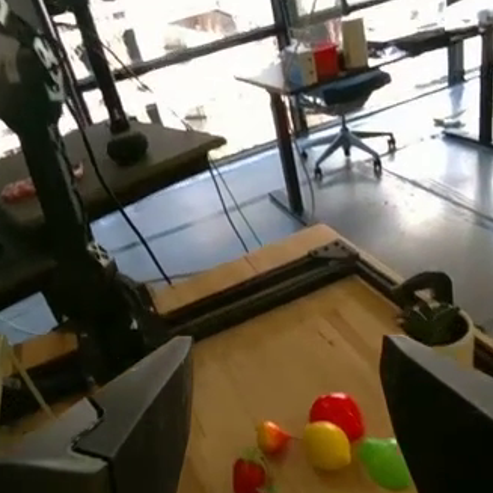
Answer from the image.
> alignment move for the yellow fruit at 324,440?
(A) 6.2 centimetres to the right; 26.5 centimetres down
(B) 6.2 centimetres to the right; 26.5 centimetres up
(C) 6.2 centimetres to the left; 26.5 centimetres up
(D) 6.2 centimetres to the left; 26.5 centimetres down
A
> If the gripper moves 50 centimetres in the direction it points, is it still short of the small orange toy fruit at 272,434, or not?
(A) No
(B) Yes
A
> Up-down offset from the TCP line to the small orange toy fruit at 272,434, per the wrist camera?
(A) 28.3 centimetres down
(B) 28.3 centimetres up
A
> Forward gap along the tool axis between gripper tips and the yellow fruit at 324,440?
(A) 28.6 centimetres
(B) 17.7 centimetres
A
